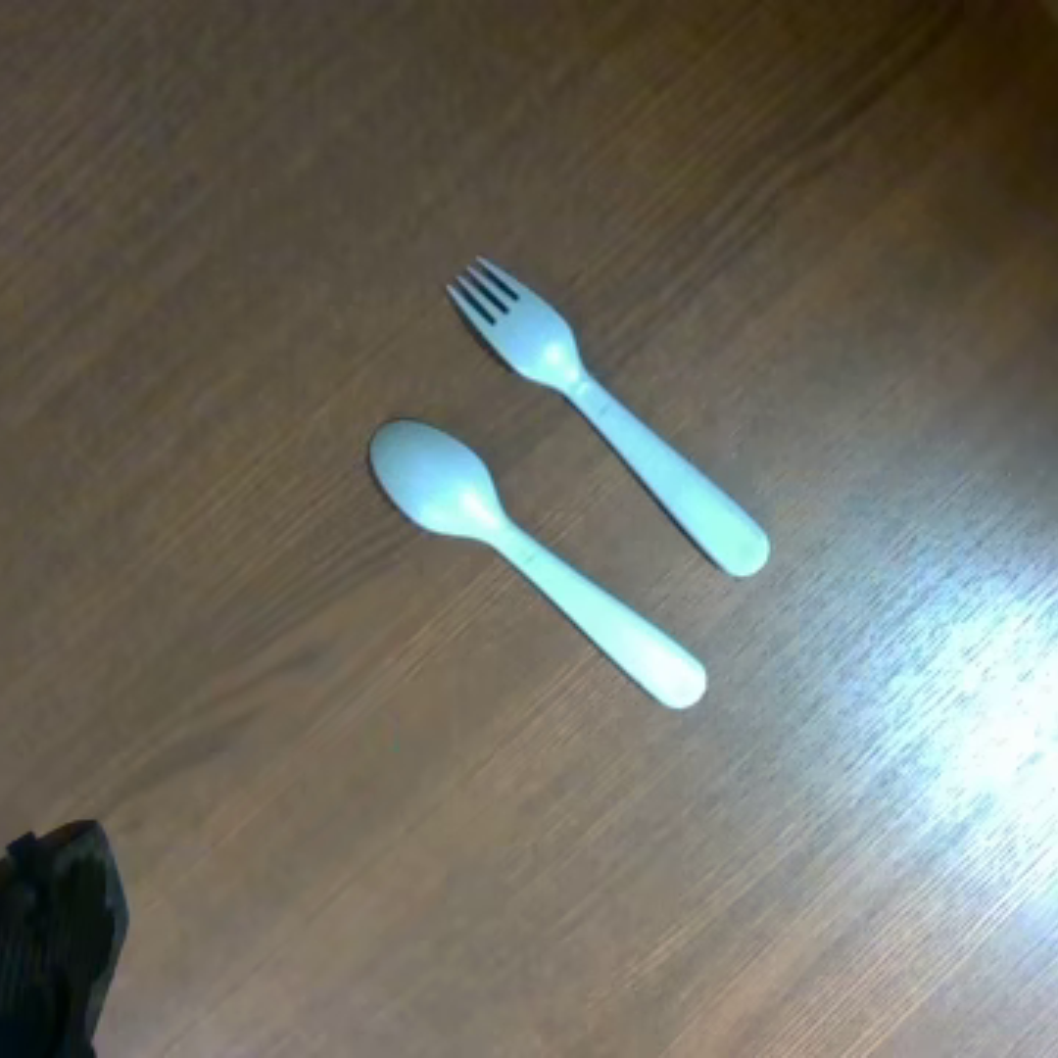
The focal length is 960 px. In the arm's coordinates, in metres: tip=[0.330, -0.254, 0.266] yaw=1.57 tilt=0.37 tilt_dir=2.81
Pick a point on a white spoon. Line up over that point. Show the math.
White spoon: pixel (433, 474)
Going straight down, the gripper lands at: (494, 563)
Gap right in the image ≈ -0.023 m
Gap up in the image ≈ 0.034 m
Image right, in the arm's axes = (cos(yaw), sin(yaw)) = (cos(1.57), sin(1.57)) = (0.001, 1.000)
Image up, in the arm's axes = (-sin(yaw), cos(yaw)) = (-1.000, 0.001)
Move = gap right × image right + gap up × image up = -0.023 × (0.001, 1.000) + 0.034 × (-1.000, 0.001) = (-0.034, -0.023) m
Target = tip + move = (0.330, -0.254) + (-0.034, -0.023) = (0.296, -0.277) m
Length of the move = √((-0.034)² + (-0.023)²) = 0.041 m
Lined up already (within 0.02 m)? 0.041 ≥ 0.02, so no
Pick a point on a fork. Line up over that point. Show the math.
Fork: pixel (506, 310)
Going straight down, the gripper lands at: (494, 563)
Gap right in the image ≈ 0.004 m
Gap up in the image ≈ 0.095 m
Image right, in the arm's axes = (cos(yaw), sin(yaw)) = (cos(1.57), sin(1.57)) = (0.001, 1.000)
Image up, in the arm's axes = (-sin(yaw), cos(yaw)) = (-1.000, 0.001)
Move = gap right × image right + gap up × image up = 0.004 × (0.001, 1.000) + 0.095 × (-1.000, 0.001) = (-0.095, 0.004) m
Target = tip + move = (0.330, -0.254) + (-0.095, 0.004) = (0.235, -0.250) m
Length of the move = √((-0.095)² + 0.004²) = 0.095 m
Lined up already (within 0.02 m)? 0.095 ≥ 0.02, so no
